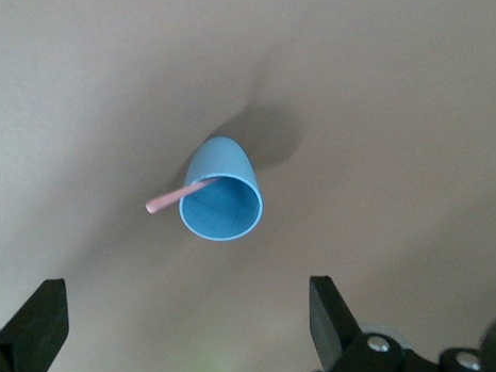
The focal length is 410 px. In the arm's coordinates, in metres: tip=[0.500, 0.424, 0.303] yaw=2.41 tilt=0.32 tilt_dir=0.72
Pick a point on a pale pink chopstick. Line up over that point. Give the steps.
Pale pink chopstick: at (169, 198)
Going straight down, the gripper lands at: (213, 66)
Error right in the image: about -0.028 m
Error up in the image: about -0.051 m
Image right, in the arm's axes = (cos(yaw), sin(yaw)) = (cos(2.41), sin(2.41)) = (-0.744, 0.668)
Image up, in the arm's axes = (-sin(yaw), cos(yaw)) = (-0.668, -0.744)
Move = error right * image right + error up * image up = -0.028 * (-0.744, 0.668) + (-0.051) * (-0.668, -0.744) = (0.055, 0.019) m
Goal = tip + move = (0.500, 0.424) + (0.055, 0.019) = (0.555, 0.443) m
Distance to move = sqrt(0.055^2 + 0.019^2) = 0.058 m
Lined up to begin with (within 0.02 m)? 0.058 >= 0.02, so no
